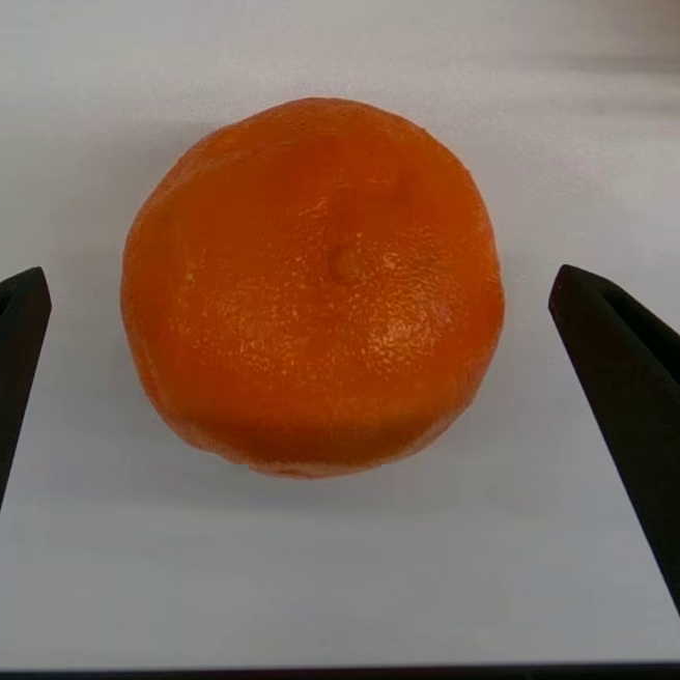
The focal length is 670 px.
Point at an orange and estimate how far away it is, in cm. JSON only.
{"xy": [311, 284], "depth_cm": 10.6}
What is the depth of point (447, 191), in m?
0.111
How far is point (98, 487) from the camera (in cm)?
19.8
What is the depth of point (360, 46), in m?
0.166
